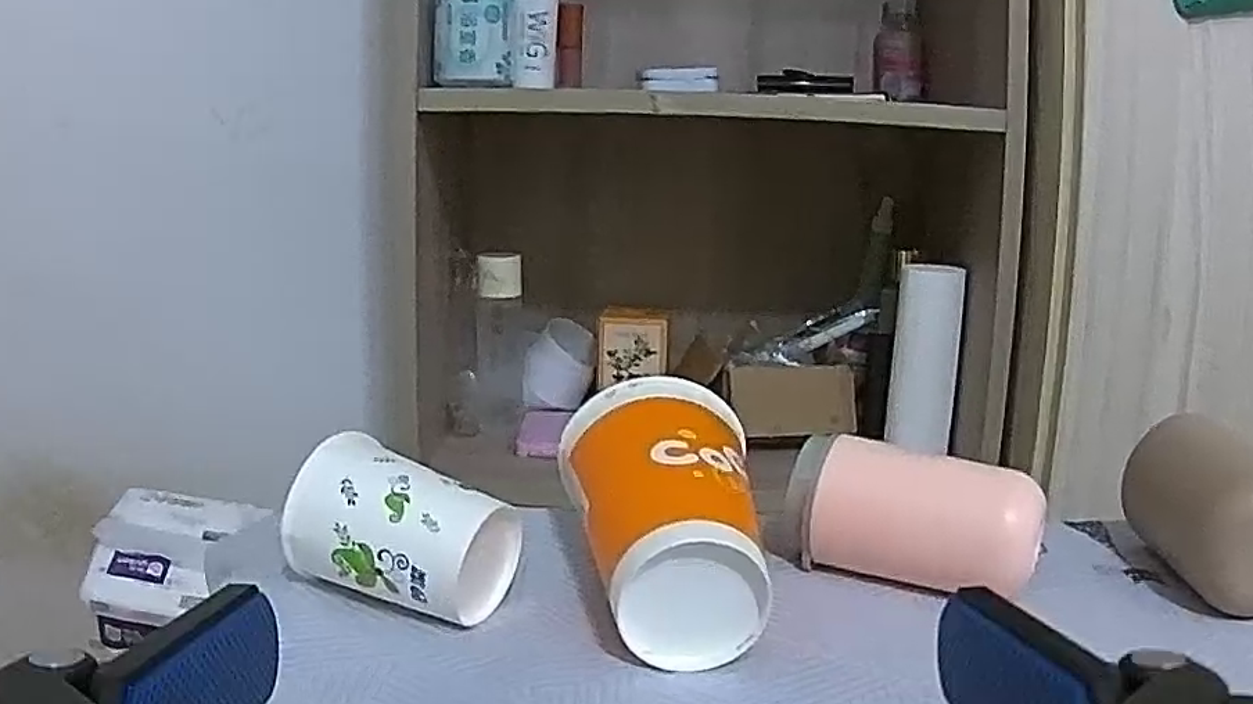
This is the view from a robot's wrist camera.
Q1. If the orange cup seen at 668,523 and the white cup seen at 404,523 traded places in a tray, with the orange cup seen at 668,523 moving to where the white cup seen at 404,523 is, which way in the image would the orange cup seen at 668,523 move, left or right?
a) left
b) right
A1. a) left

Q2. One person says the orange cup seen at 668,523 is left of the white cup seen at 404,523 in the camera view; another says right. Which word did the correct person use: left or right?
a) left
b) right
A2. b) right

